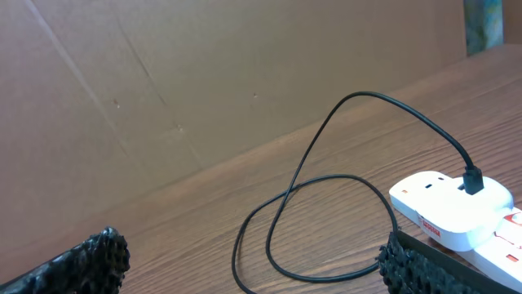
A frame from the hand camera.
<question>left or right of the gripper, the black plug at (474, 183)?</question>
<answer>Hmm, right.</answer>
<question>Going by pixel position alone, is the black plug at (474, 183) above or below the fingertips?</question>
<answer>The black plug at (474, 183) appears above the fingertips in the shot.</answer>
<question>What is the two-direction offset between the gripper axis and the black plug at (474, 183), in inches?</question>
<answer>Move the gripper 7.2 inches right and 2.0 inches down.</answer>
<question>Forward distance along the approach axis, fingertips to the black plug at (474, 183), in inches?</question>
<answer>4.7 inches forward.</answer>
